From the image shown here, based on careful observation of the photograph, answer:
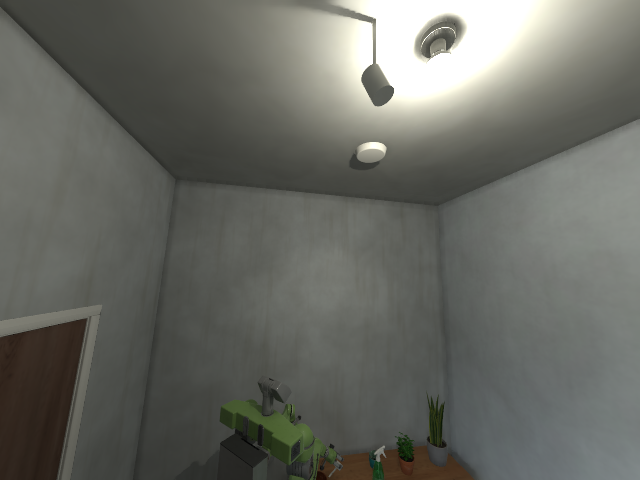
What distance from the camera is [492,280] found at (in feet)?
5.70

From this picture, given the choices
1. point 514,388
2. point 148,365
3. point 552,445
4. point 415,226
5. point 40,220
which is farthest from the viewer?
point 415,226

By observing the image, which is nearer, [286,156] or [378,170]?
[286,156]

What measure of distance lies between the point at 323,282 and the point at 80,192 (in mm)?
1605

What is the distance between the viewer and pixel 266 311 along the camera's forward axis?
6.213ft

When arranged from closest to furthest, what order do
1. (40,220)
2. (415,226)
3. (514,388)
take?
(40,220), (514,388), (415,226)

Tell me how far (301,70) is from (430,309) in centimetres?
217.9

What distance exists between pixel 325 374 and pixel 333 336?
0.31m

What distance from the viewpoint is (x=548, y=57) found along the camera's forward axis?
79.2 cm

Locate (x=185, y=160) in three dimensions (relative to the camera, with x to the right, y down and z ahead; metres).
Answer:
(-0.941, -0.556, 1.591)

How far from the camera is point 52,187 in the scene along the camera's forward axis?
2.894ft

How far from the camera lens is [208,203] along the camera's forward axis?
6.356ft

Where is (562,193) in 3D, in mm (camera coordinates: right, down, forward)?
(1429, -274, 1340)

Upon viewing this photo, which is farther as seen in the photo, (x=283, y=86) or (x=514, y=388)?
(x=514, y=388)

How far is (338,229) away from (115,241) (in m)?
1.57

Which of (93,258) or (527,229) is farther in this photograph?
(527,229)

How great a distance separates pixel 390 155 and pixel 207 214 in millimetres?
1513

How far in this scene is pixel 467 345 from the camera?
1.92m

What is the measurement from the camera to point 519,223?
1568 millimetres

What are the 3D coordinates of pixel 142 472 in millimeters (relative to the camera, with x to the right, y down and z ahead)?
(-1228, 1609, 1574)

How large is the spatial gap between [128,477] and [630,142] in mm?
3455

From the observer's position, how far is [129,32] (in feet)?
2.47

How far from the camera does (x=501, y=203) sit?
1703 mm
